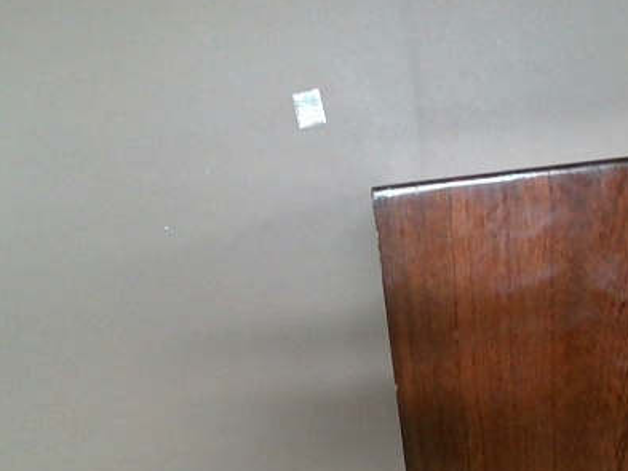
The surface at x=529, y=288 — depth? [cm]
32.7 cm.

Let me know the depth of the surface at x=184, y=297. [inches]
22.7 in.

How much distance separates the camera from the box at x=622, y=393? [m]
0.323 m.

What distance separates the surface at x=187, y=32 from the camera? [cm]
55.7 cm.

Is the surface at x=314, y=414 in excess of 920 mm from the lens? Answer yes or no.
No.

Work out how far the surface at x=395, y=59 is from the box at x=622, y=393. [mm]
332 mm.

